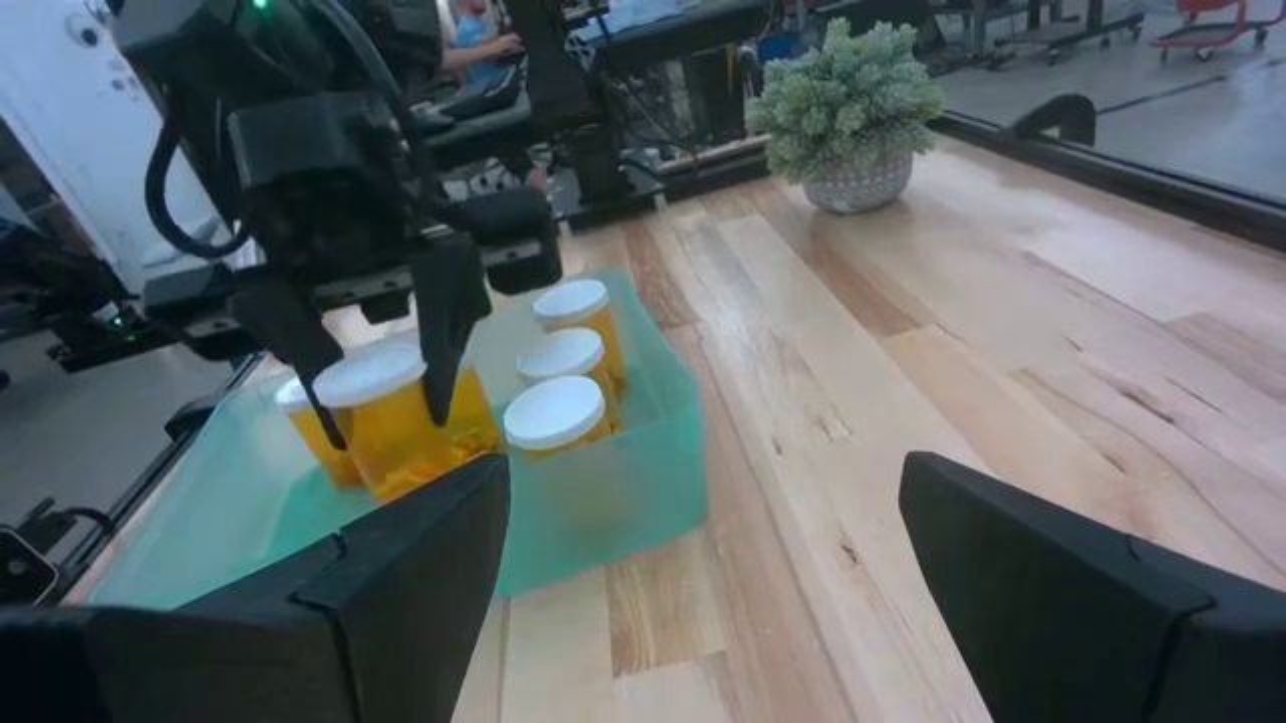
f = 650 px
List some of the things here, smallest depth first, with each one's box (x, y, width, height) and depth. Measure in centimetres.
1. teal plastic bin: [90, 271, 617, 338], 36.7 cm
2. potted green plant: [747, 18, 197, 195], 48.8 cm
3. red cart: [1151, 0, 135, 62], 346.2 cm

